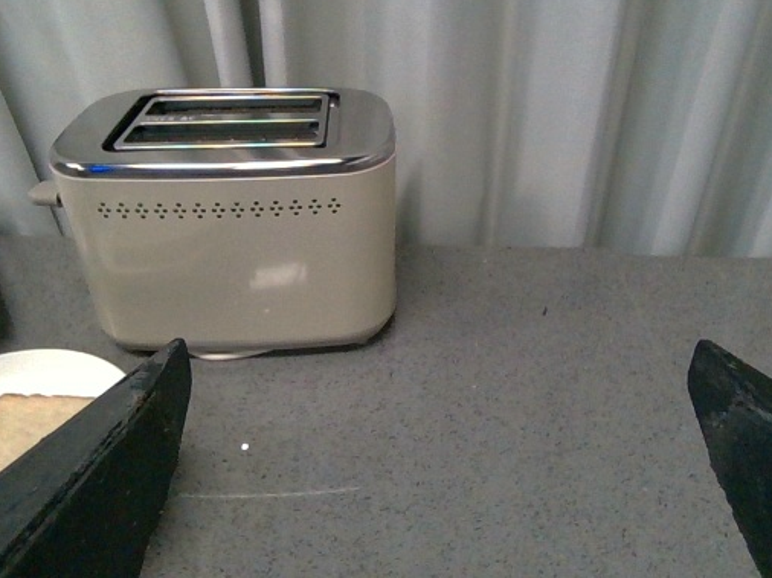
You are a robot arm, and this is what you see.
Is the toaster neither right of the centre nor in the exact middle of the photo?
yes
Cropping away the half of the image with the toaster, which half would be kept, right or left?
right
